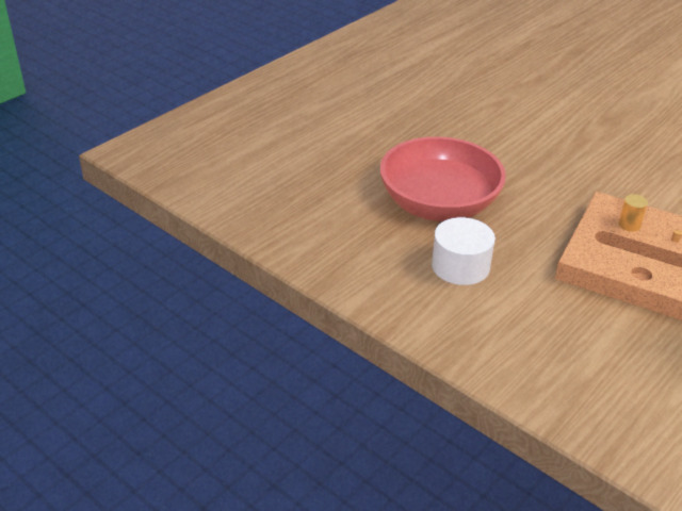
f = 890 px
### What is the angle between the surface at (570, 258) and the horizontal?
1 deg.

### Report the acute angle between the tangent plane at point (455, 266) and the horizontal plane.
90 deg.

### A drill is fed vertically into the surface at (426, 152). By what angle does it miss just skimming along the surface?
27 deg.

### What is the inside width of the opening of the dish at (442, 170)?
10 cm.

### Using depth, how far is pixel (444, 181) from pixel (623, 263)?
18 cm.

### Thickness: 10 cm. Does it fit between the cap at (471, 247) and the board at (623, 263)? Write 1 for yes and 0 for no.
0

